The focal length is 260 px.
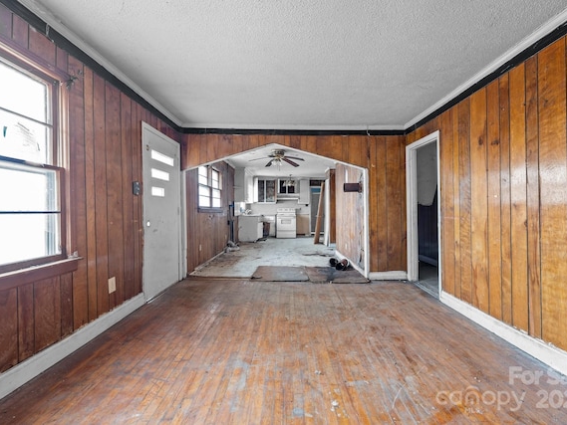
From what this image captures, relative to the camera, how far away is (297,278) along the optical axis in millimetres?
4010

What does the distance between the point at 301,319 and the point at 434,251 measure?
150 inches

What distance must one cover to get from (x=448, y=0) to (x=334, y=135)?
97.5 inches

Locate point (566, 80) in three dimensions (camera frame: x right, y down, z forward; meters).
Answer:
(1.85, -0.86, 1.60)

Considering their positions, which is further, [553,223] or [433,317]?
[433,317]

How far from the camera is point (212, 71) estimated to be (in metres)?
2.40

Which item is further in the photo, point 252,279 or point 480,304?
point 252,279

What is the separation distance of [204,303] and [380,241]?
2659mm

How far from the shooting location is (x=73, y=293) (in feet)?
6.60

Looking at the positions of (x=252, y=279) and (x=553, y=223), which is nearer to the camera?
(x=553, y=223)

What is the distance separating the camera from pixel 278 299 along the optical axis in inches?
123

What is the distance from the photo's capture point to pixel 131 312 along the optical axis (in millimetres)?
2727

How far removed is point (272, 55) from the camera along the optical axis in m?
2.12

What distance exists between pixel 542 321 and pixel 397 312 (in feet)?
3.81

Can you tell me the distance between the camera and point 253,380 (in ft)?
5.34

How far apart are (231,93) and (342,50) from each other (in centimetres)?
132

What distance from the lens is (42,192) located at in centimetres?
184

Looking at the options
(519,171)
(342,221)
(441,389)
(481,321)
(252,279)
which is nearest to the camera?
(441,389)

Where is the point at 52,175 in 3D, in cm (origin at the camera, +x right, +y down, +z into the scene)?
(-165, -26, 190)

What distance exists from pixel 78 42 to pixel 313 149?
2.86 metres

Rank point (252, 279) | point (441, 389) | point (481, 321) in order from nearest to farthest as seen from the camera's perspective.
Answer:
point (441, 389) < point (481, 321) < point (252, 279)

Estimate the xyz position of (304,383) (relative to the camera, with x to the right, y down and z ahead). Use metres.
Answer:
(0.13, 1.07, 1.59)

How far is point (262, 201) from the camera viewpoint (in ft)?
33.0
